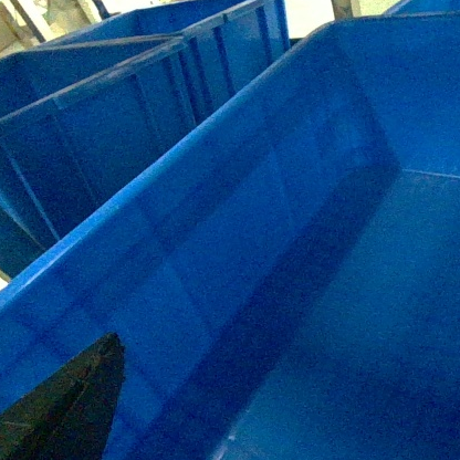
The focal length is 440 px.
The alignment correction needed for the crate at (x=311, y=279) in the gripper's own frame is 3.0 cm right and 15.9 cm down.
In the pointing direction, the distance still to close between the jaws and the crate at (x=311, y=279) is 26.8 cm.
